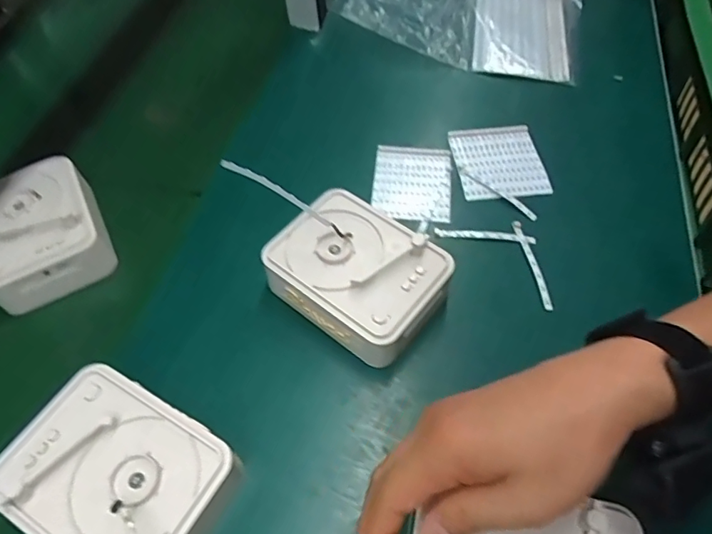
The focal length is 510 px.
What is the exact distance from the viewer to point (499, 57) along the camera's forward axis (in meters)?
0.570

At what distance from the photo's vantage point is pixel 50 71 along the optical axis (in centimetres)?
78.6

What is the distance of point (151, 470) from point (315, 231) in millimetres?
201

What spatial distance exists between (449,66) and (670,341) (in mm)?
431

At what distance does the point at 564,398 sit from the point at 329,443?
174 mm

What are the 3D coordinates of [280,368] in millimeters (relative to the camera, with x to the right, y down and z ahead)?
(-58, 78, 393)

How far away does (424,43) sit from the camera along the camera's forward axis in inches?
23.54

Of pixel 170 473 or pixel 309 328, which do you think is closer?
pixel 170 473

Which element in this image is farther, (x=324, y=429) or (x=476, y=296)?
(x=476, y=296)

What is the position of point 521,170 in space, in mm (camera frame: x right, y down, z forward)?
(160, -93, 496)

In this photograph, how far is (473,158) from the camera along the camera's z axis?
0.503 metres

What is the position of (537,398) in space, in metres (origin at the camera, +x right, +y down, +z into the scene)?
(0.089, 0.065, 0.251)

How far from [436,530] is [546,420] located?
0.249 ft

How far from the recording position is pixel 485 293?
0.427 metres

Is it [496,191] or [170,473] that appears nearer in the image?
[170,473]

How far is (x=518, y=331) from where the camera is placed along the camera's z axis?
0.404 m

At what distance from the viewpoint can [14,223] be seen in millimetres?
436

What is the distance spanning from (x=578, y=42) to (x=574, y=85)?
3.11 inches

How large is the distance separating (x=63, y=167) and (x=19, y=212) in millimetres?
57

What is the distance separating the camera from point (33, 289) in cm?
41.8

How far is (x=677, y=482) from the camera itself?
0.805 feet

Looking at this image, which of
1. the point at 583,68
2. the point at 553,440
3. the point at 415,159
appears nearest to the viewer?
the point at 553,440

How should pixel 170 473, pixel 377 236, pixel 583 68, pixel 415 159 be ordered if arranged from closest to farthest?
pixel 170 473 → pixel 377 236 → pixel 415 159 → pixel 583 68
